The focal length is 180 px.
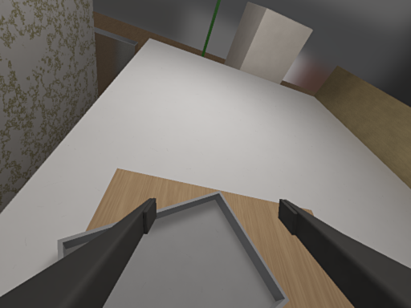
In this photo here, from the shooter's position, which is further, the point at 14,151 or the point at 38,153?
the point at 38,153

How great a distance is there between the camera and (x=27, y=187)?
0.262 metres

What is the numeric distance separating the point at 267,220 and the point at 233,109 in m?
0.434

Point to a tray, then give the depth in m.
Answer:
(191,261), 0.259 m

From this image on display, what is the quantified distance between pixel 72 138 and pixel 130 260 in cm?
25.7

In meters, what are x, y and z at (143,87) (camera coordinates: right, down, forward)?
(-0.194, -0.209, 0.576)

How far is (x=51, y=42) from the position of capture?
0.659m

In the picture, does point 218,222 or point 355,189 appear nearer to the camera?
point 218,222

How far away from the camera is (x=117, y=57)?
123.4 centimetres

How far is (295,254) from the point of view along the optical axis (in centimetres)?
32.7

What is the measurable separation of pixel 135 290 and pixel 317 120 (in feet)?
3.284

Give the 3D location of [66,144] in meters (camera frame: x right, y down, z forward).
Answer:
(-0.254, -0.017, 0.335)

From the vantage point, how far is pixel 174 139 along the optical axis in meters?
0.443

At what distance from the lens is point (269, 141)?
597mm

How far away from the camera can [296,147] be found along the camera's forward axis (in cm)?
62.2

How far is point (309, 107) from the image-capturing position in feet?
3.371

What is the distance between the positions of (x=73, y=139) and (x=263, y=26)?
1.077 meters

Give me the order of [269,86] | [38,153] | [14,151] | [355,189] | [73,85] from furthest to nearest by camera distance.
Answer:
[269,86]
[73,85]
[38,153]
[14,151]
[355,189]
